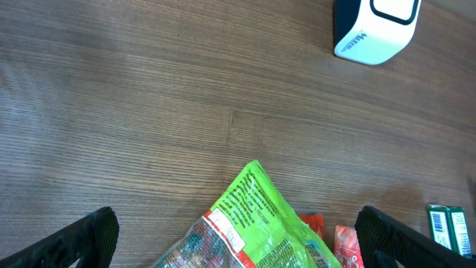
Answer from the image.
Figure out whether the red packet seen at x=316, y=222 lies left or right of the hand. Answer in JSON.
=> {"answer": "right"}
how far is the hand from the green packet seen at x=250, y=234 at the finger tips
In mm, please. A rough figure will do. Answer in JSON.
=> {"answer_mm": 144}
How far forward along the tool axis does the red packet seen at x=316, y=222 sit relative to the gripper's fingertips, in mm? A rough figure will do. Answer in JSON.
=> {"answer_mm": 129}
